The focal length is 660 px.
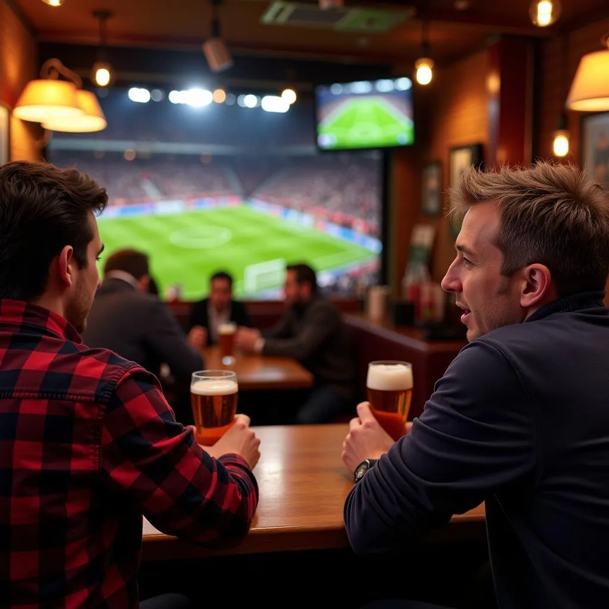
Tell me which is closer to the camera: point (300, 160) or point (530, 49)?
point (530, 49)

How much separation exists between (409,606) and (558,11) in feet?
8.83

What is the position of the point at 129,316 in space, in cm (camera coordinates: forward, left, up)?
(308, 82, -5)

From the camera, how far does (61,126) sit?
4156 mm

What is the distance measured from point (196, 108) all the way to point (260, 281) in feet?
5.68

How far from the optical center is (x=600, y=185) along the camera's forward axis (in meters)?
1.35

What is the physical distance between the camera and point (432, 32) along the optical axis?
192 inches

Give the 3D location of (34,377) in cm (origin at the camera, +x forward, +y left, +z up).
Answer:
(108, 44, -12)

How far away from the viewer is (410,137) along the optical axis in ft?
18.2

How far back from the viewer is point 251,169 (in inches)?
255

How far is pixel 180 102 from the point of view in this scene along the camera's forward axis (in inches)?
240

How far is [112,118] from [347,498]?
544cm

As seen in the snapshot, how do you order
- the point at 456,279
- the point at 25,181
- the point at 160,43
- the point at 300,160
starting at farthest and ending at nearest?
the point at 300,160, the point at 160,43, the point at 456,279, the point at 25,181

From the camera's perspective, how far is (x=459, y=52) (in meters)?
5.38

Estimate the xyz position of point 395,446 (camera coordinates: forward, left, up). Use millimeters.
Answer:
(1276, -176, -273)

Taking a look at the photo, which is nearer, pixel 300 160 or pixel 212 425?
pixel 212 425

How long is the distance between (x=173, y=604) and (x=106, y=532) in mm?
486

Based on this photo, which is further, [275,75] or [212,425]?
[275,75]

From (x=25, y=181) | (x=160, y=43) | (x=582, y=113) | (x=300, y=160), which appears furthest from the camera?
(x=300, y=160)

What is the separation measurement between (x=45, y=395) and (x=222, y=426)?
2.11ft

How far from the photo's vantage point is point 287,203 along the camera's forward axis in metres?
6.63

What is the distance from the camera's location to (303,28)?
4.93m

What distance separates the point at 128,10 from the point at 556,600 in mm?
4581
